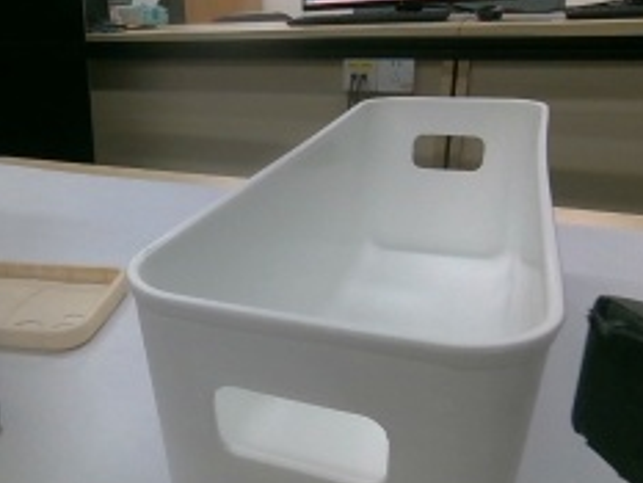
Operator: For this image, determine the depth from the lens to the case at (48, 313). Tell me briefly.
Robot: The depth is 31.2 cm.
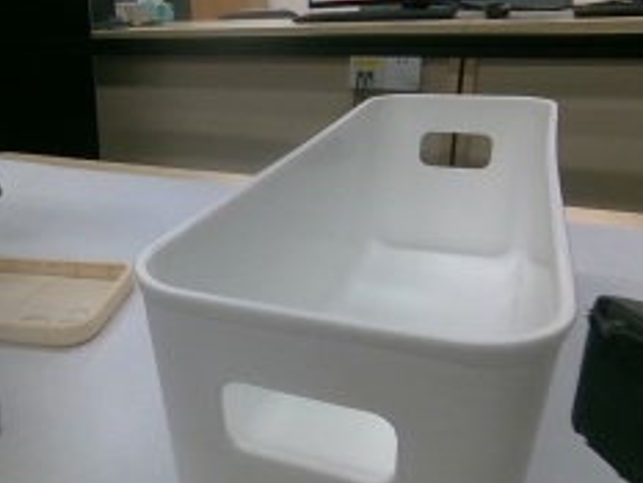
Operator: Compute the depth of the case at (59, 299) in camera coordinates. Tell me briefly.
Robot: Around 32.4 cm.
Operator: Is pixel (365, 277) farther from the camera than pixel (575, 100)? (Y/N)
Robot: N
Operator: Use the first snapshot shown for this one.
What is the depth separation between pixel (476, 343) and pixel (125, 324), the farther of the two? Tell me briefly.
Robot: Looks like 19.0 cm.
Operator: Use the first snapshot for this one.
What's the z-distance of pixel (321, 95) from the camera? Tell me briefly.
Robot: Depth: 158.7 cm.
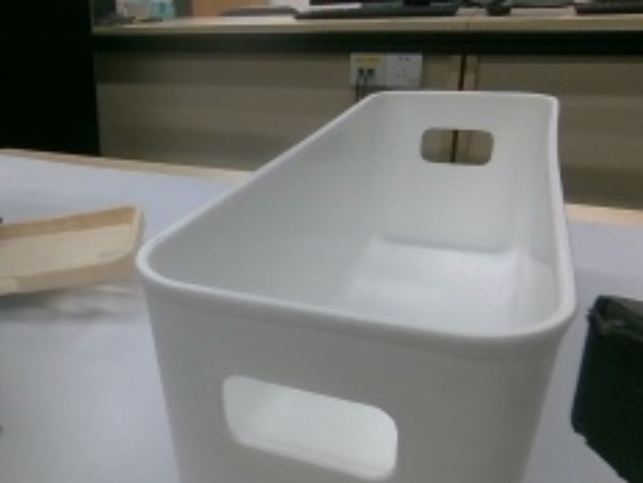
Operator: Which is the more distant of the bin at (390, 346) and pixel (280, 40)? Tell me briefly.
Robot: It would be pixel (280, 40).
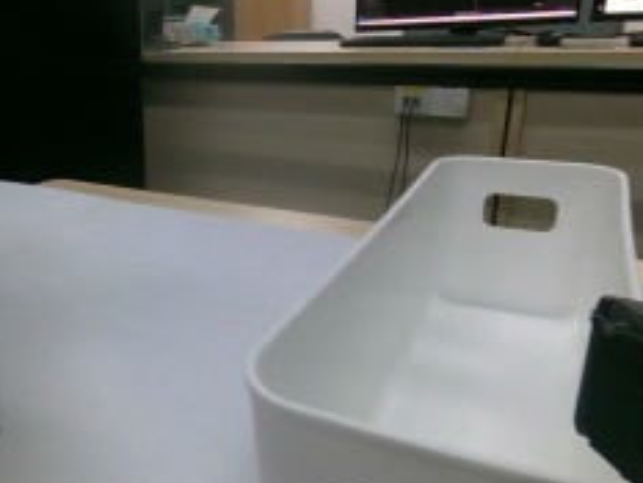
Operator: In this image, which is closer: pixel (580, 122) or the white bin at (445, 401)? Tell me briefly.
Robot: The white bin at (445, 401) is closer to the camera.
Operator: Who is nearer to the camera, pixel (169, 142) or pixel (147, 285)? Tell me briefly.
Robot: Going with pixel (147, 285).
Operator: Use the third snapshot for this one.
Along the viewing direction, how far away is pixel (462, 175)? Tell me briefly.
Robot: 37.6 cm, roughly.
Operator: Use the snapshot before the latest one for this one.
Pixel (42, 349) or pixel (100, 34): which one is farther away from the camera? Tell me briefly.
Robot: Pixel (100, 34) is deeper.
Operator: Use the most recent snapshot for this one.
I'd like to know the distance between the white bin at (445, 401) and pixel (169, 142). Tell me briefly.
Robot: Somewhere around 169.4 cm.
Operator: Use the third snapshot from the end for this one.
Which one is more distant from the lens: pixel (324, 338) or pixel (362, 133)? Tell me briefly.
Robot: It would be pixel (362, 133).
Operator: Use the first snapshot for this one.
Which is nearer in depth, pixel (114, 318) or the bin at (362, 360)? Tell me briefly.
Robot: The bin at (362, 360) is nearer.
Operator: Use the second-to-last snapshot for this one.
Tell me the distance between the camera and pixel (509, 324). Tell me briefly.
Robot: Roughly 30.3 cm from the viewpoint.
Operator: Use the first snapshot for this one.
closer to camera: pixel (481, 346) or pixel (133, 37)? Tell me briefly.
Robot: Pixel (481, 346) is in front.
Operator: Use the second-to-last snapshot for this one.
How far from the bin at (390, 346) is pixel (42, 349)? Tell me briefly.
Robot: I'd say 21.5 cm.
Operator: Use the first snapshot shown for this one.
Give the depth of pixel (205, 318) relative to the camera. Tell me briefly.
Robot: I'd estimate 12.9 cm.
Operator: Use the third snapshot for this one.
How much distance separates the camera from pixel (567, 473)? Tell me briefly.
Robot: Close to 22.4 cm.
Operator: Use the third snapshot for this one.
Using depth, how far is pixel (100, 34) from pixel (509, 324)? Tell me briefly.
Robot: Roughly 130.3 cm in a straight line.
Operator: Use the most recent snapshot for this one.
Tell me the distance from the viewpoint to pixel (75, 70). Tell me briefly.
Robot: Depth: 147.5 cm.
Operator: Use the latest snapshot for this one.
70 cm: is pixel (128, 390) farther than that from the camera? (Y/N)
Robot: N
